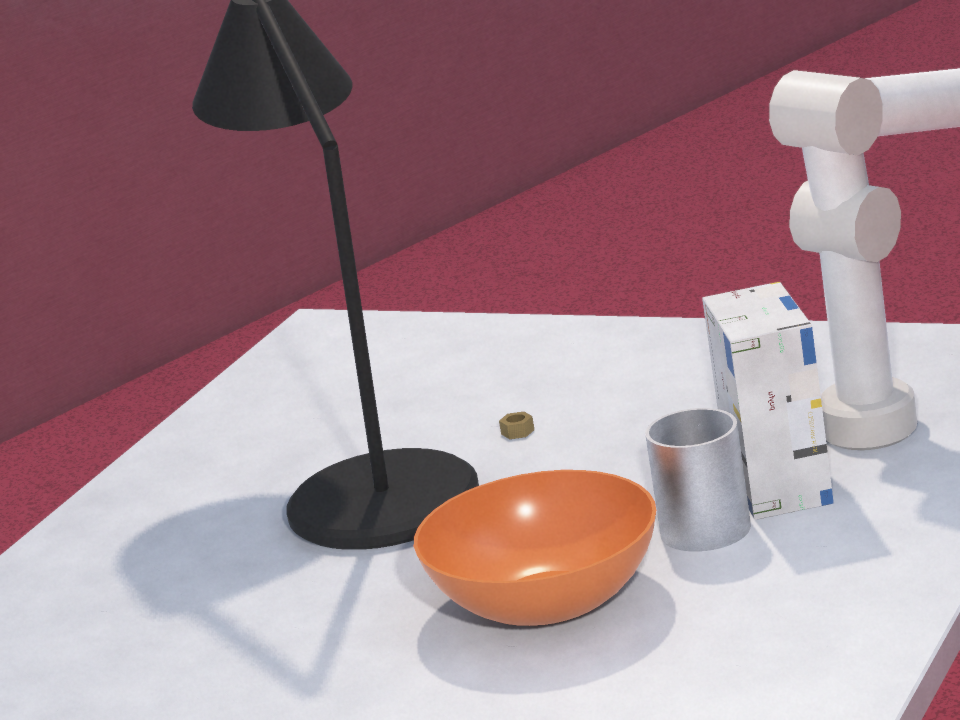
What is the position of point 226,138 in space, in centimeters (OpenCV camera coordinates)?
(-48.5, -42.4, 503.0)

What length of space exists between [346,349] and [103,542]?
1.329 ft

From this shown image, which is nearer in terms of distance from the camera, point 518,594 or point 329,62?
point 518,594

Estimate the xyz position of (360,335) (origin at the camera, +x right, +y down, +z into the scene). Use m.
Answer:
(-0.095, -0.020, 2.098)

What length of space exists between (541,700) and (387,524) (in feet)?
1.011

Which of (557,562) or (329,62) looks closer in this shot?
(557,562)

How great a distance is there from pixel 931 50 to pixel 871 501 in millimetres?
4172

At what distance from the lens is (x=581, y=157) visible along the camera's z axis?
5726 millimetres

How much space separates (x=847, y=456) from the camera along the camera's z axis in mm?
2140

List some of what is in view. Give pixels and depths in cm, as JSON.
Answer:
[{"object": "nut", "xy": [516, 425], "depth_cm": 227.4}, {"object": "bowl", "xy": [537, 544], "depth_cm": 204.7}]

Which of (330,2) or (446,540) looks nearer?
(446,540)

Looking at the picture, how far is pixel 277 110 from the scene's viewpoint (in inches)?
84.03

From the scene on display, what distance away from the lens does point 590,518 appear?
2.040 meters

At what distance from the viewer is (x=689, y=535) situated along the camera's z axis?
202.4 centimetres

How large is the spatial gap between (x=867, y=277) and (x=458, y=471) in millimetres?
375

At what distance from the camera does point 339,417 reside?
7.824 feet

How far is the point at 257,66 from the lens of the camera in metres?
2.132

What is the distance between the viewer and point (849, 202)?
2.071m
